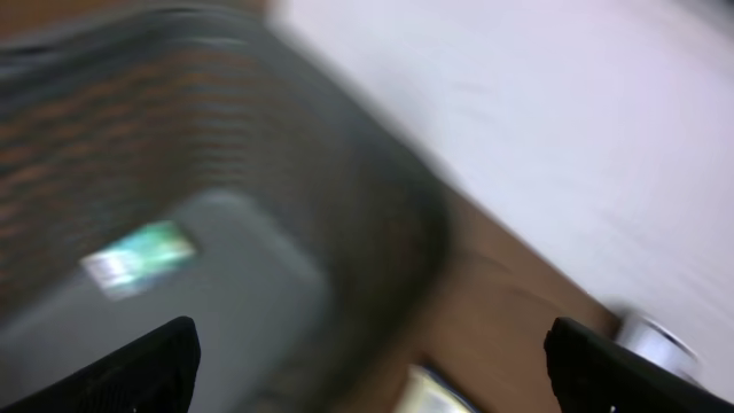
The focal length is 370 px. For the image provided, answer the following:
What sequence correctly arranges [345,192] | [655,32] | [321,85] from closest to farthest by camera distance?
[321,85] → [345,192] → [655,32]

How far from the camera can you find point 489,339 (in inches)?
21.09

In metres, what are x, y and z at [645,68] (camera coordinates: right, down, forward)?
(0.297, -0.150, 0.397)

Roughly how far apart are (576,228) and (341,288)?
0.37 metres

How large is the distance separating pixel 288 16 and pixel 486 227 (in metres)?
0.50

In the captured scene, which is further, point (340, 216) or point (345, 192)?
point (340, 216)

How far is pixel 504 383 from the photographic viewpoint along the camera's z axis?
511 millimetres

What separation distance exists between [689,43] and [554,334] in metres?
0.43

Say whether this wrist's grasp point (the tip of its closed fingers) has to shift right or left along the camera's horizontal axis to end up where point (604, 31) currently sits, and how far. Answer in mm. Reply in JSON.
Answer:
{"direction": "right", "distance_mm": 256}

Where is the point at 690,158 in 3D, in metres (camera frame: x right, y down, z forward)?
(0.366, -0.055, 0.420)

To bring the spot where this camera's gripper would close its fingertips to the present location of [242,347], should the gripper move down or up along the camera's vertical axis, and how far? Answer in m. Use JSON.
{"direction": "down", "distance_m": 0.120}

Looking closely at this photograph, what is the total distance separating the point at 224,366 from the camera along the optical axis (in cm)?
39.3

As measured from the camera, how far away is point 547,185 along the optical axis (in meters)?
0.55

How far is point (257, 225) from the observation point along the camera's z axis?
480 mm

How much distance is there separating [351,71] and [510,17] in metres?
0.28

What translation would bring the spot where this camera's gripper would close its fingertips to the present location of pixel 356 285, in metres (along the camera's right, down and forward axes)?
(-0.014, 0.054, 0.327)

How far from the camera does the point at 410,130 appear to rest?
644 millimetres

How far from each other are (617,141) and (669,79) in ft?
0.28

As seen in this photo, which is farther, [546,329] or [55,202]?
[546,329]

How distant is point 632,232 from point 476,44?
13.25 inches

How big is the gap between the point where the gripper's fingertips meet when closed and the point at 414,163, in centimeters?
20.9

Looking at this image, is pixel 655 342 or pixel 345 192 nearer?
pixel 345 192

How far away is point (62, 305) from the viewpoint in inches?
14.95

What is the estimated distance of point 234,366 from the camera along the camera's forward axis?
0.40 meters

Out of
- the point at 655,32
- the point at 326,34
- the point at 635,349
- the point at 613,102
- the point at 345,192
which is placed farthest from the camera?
the point at 326,34

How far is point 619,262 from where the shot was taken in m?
0.56

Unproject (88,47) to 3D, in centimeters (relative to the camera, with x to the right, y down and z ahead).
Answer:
(-19.5, -11.1, 25.6)
